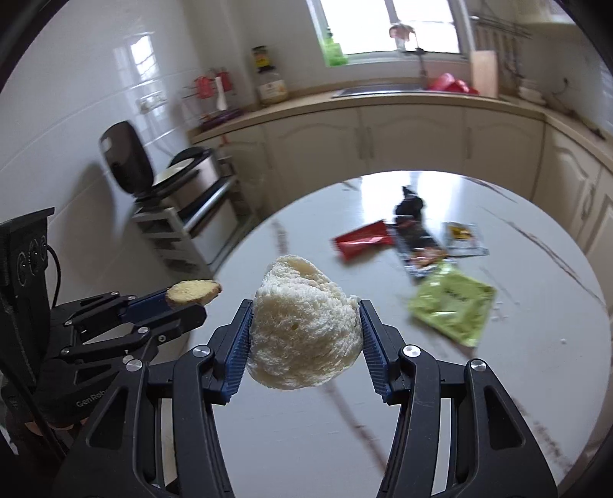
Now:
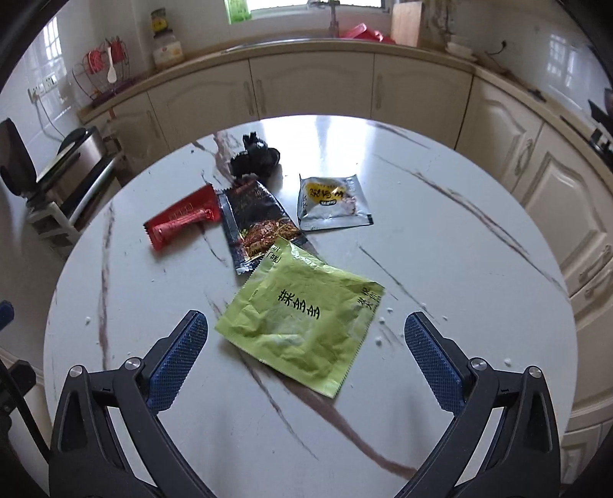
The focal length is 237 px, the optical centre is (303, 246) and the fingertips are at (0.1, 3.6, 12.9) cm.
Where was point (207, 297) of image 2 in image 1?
[393, 291]
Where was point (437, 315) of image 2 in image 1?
[524, 308]
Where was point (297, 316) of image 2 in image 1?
[454, 302]
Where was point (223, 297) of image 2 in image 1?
[404, 291]
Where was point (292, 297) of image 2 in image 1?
[451, 291]
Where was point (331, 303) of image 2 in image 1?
[471, 295]
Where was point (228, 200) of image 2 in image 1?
[397, 232]
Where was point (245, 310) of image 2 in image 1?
[424, 298]
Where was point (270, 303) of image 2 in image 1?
[439, 294]
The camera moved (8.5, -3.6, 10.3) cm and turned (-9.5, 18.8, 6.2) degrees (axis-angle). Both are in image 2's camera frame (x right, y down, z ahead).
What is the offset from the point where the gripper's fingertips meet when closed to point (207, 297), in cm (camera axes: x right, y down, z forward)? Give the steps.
Same point in image 1: (393, 291)
Lens distortion: too large to triangulate
Depth by eye ≈ 15.6 cm
Right of the camera ≈ -6.8 cm
Down from the camera ≈ 3.6 cm
Offset = (right, down, depth) − fingertips = (-6.8, 3.6, 15.6) − (0.1, 3.6, 12.9) = (-6.9, 0.0, 2.7) cm
Would the fingertips close on that exact spot? no
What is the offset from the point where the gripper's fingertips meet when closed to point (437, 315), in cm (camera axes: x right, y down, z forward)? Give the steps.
Same point in image 1: (524, 308)
Lens distortion: too large to triangulate
Depth by eye ≈ 13.5 cm
Right of the camera ≈ 8.9 cm
Down from the camera ≈ 4.6 cm
Offset = (right, down, depth) − fingertips = (8.9, 4.6, 13.5) − (0.1, 3.6, 12.9) = (8.8, 1.0, 0.6) cm
Would the fingertips close on that exact spot? no
